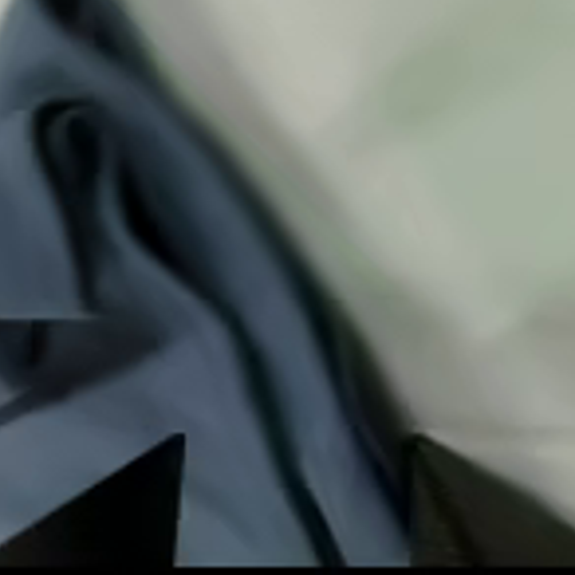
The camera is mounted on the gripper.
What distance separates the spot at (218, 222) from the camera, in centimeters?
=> 19.3 centimeters
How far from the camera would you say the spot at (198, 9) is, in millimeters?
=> 173 millimeters
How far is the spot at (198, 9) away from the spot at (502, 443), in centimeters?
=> 10.0 centimeters
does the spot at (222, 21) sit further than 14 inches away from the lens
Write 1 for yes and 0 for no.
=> 0
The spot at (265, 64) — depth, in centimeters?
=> 16.7 centimeters
